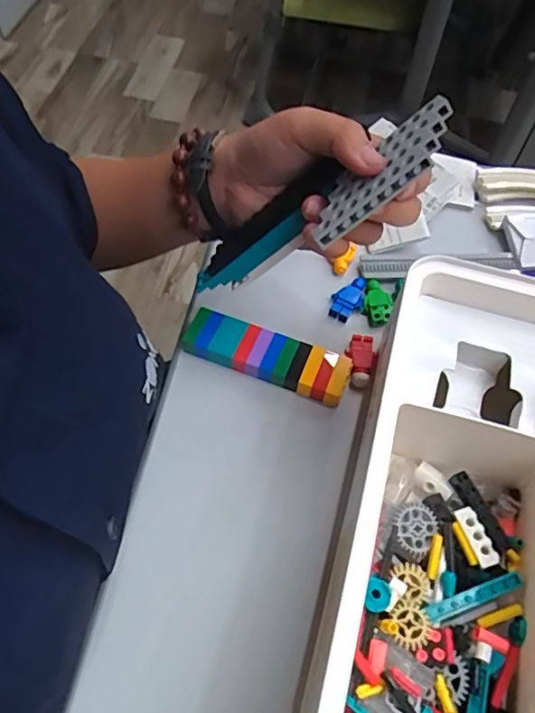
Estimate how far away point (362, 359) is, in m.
0.382
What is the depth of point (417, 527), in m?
0.294
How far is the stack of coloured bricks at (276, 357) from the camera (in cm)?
38.1
